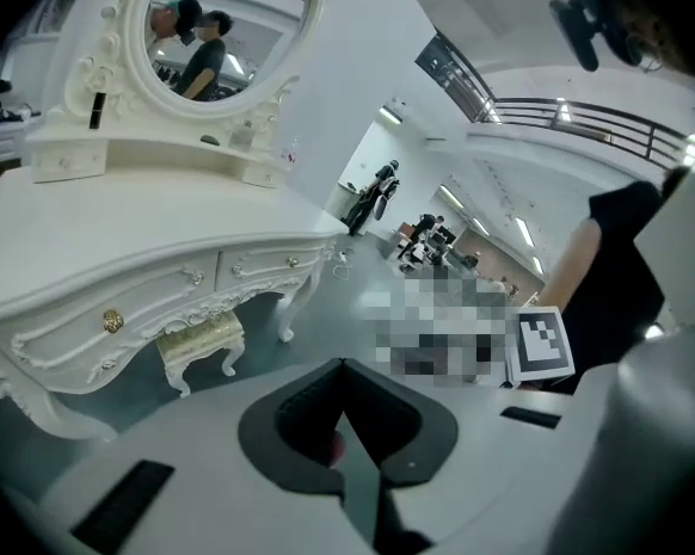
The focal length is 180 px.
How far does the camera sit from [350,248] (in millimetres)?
2904

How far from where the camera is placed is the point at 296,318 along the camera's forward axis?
121.3 centimetres

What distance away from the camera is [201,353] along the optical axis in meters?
0.416

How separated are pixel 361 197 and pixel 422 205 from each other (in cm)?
205.3

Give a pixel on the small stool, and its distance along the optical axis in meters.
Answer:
[200,341], 0.408 meters

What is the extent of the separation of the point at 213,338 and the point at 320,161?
870 mm

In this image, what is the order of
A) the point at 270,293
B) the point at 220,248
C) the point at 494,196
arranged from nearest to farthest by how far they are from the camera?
the point at 220,248, the point at 270,293, the point at 494,196

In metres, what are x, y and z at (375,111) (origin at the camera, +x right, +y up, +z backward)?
(0.155, 0.899, -0.756)

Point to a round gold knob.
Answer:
[111,320]

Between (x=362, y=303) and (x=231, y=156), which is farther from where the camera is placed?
(x=362, y=303)

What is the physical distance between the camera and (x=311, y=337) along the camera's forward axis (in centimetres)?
115.2

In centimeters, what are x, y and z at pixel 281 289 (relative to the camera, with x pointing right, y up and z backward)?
(-21.3, -3.9, -55.9)

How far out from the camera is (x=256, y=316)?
3.393 ft

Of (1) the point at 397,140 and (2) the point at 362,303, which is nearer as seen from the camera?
(2) the point at 362,303

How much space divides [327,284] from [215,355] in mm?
1165

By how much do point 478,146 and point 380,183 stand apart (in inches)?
67.21

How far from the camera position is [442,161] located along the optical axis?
3.596 meters

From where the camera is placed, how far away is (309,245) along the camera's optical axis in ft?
1.700

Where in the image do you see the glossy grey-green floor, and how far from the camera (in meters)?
(319, 322), 1.293 meters

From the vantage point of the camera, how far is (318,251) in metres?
0.583
